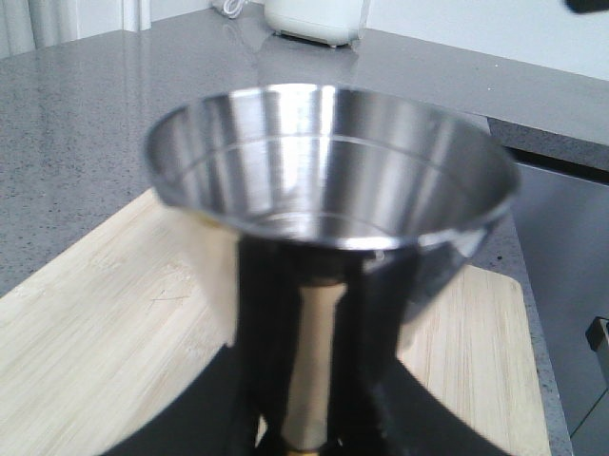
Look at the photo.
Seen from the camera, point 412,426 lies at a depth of 65 mm.
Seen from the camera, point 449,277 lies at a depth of 67 mm.
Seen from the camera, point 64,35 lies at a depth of 698 mm.
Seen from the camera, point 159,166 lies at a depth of 80 mm.
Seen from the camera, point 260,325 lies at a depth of 63 mm.
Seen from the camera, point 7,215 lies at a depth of 331 mm.
